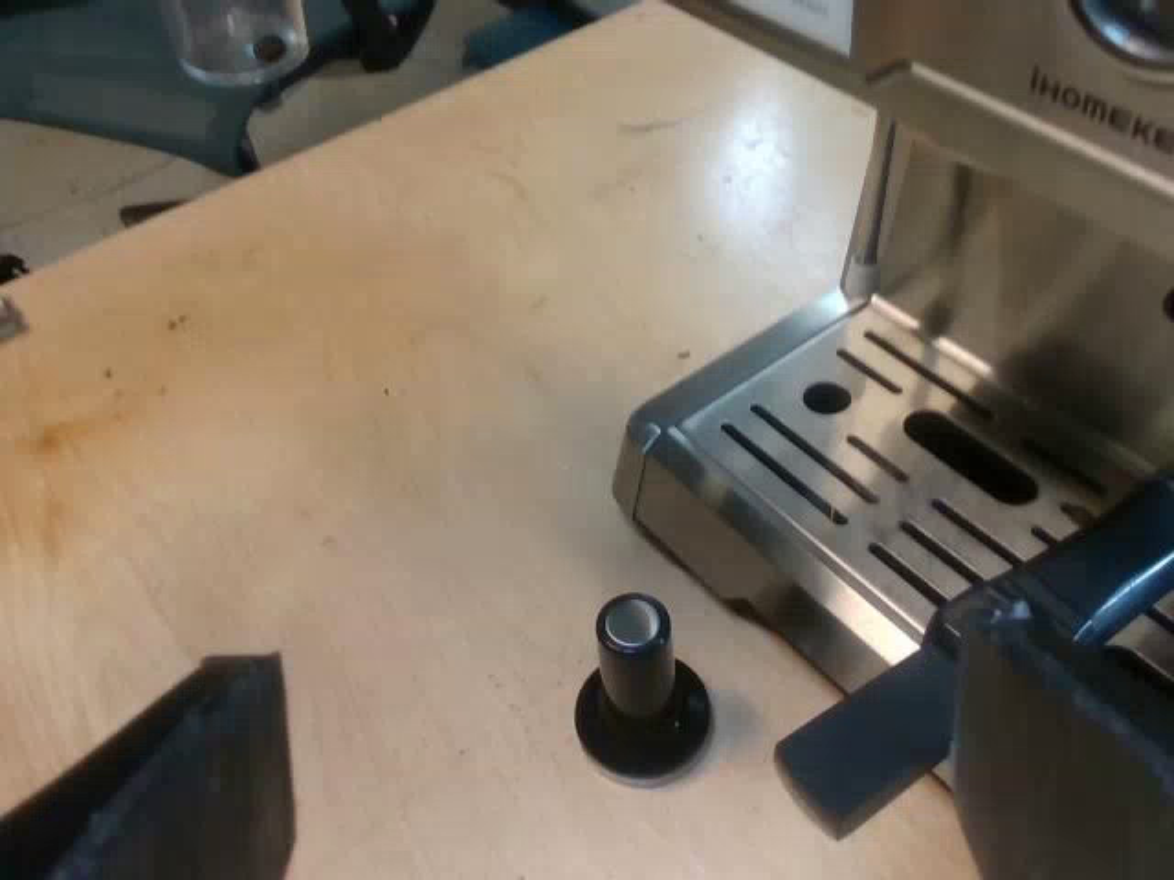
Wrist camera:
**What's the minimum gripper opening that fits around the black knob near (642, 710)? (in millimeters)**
46 millimeters

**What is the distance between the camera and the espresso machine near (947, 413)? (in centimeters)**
43.4 centimeters

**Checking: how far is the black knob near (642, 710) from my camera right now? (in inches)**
15.3 inches

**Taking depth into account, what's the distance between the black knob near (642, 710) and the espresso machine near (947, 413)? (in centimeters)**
16.5 centimeters

